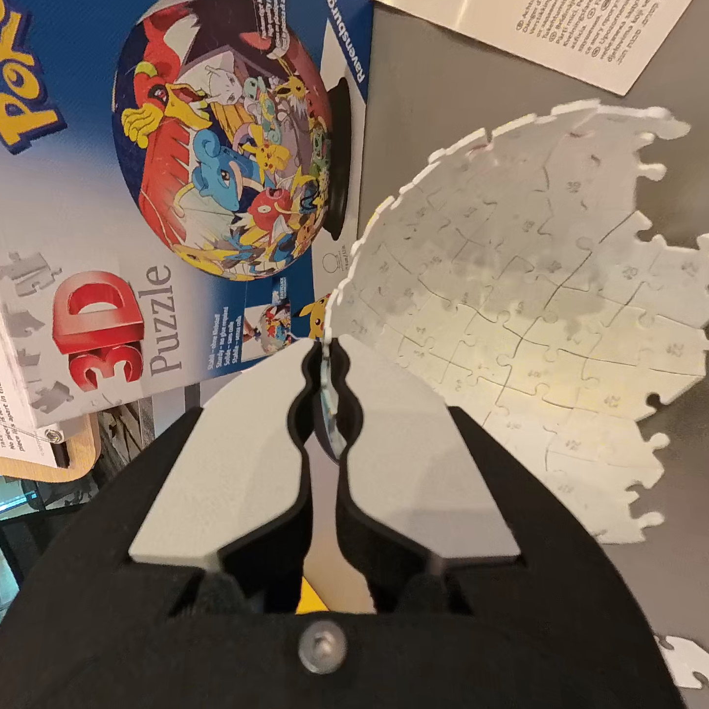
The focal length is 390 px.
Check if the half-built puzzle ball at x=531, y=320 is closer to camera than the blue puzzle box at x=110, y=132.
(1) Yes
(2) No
(2) No
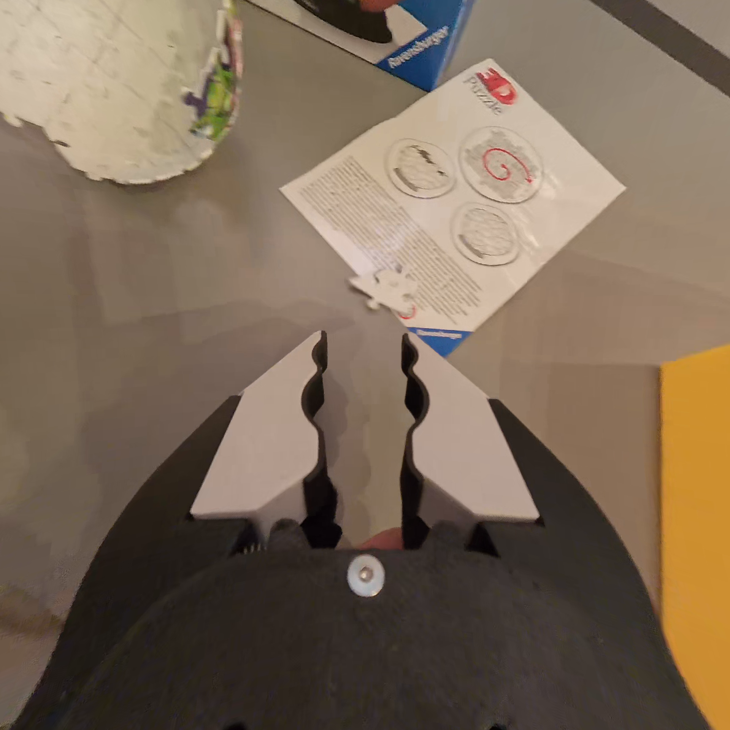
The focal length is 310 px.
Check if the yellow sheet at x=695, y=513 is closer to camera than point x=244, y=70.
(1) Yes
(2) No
(1) Yes
